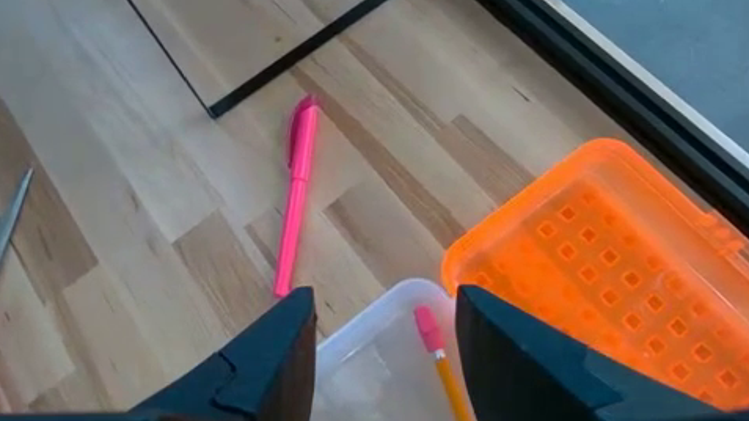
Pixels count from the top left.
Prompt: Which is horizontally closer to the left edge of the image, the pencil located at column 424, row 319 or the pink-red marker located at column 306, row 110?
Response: the pink-red marker

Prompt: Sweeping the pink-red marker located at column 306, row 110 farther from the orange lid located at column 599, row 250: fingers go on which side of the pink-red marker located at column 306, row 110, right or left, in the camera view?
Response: right

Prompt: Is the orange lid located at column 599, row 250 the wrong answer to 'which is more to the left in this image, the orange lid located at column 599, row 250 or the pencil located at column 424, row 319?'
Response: yes

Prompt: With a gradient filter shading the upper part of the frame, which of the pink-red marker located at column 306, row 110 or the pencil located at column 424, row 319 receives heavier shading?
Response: the pink-red marker

